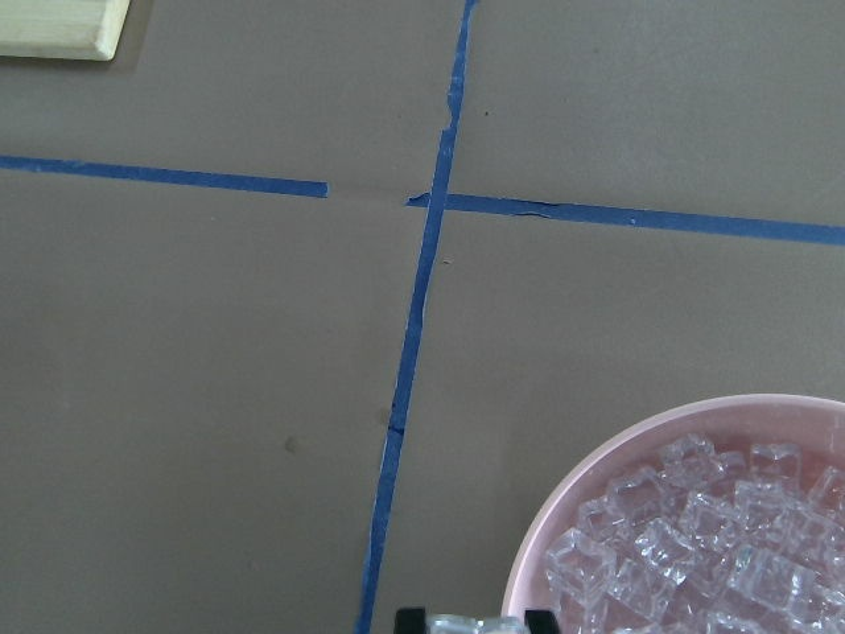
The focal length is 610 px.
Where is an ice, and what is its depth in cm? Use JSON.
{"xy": [578, 564], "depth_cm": 27.7}
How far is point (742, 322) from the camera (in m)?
0.326
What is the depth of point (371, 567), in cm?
34.5
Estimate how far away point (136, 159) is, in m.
0.425
